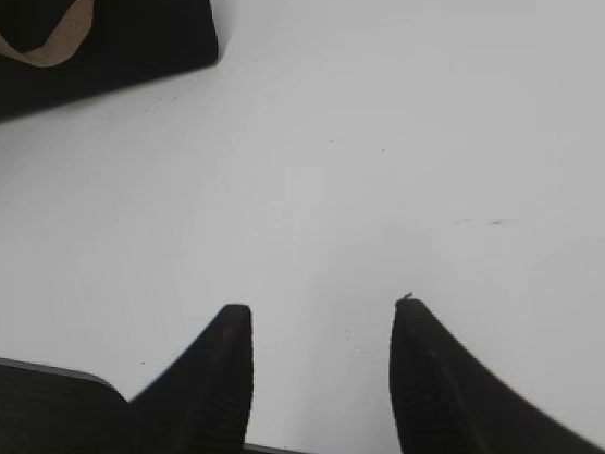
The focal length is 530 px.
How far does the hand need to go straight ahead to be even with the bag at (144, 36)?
Looks like 35.9 centimeters.
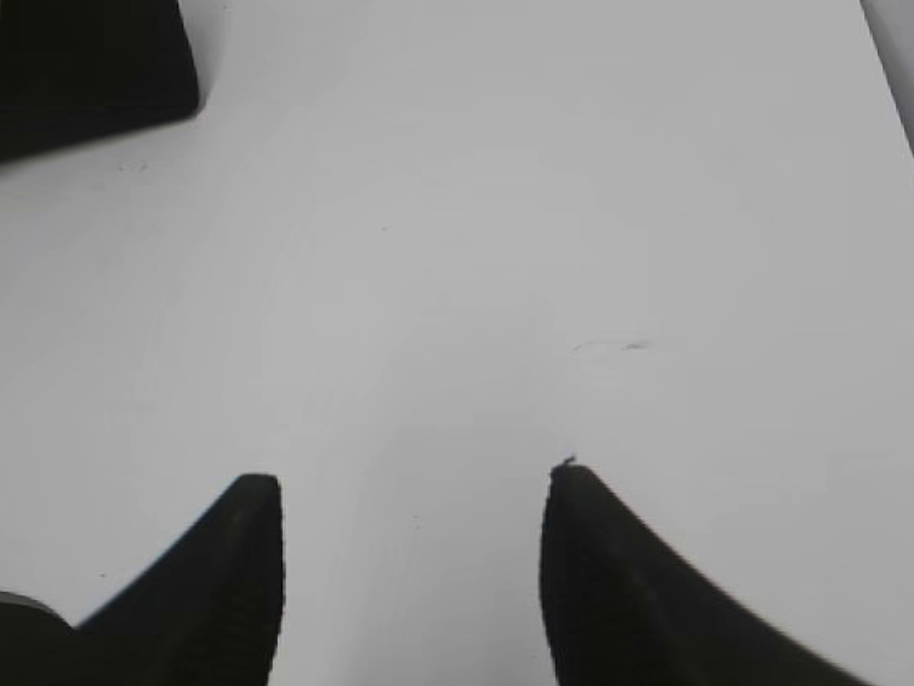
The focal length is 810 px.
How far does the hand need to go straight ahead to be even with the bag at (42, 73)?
Looks like 33.9 centimeters.
